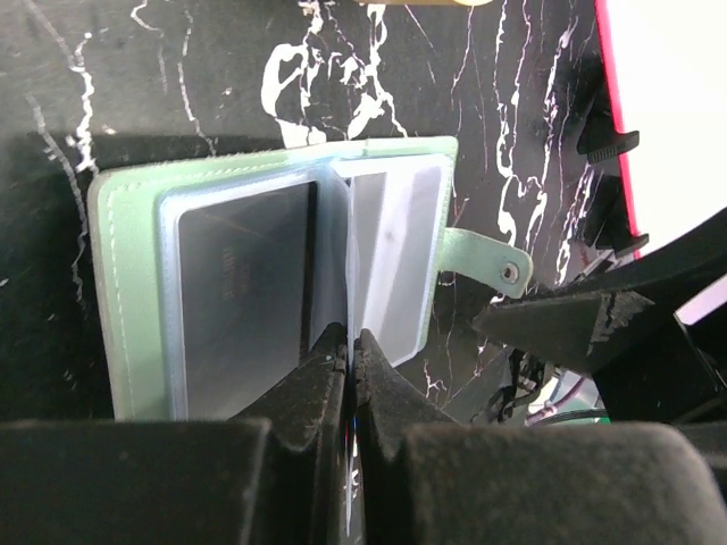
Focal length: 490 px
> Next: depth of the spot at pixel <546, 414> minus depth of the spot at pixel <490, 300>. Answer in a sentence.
Depth-wise, the spot at pixel <546, 414> exceeds the spot at pixel <490, 300> by 18.0 cm.
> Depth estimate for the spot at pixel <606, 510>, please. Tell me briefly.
The spot at pixel <606, 510> sits 3.0 cm from the camera.
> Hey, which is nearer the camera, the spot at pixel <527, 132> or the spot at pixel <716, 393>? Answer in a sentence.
The spot at pixel <527, 132> and the spot at pixel <716, 393> differ in depth, and the closer of them is the spot at pixel <716, 393>.
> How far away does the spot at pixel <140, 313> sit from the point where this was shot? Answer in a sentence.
In camera coordinates, the spot at pixel <140, 313> has a depth of 12.2 cm.
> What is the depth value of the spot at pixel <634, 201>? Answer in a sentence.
Measured from the camera, the spot at pixel <634, 201> is 38.2 cm away.
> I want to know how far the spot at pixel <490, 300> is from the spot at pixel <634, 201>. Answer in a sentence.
The Euclidean distance from the spot at pixel <490, 300> to the spot at pixel <634, 201> measures 17.0 cm.
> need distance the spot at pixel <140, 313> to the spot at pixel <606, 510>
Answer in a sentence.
The vector from the spot at pixel <140, 313> to the spot at pixel <606, 510> has a length of 11.7 cm.
